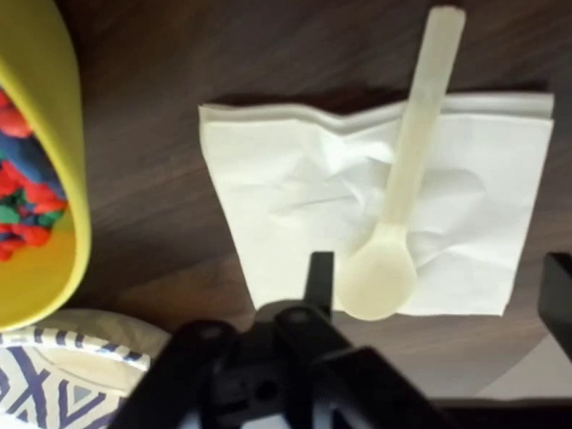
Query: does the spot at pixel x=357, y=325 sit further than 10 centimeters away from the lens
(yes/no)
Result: Yes.
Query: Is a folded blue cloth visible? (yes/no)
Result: No.
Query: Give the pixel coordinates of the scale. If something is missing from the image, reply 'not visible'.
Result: not visible
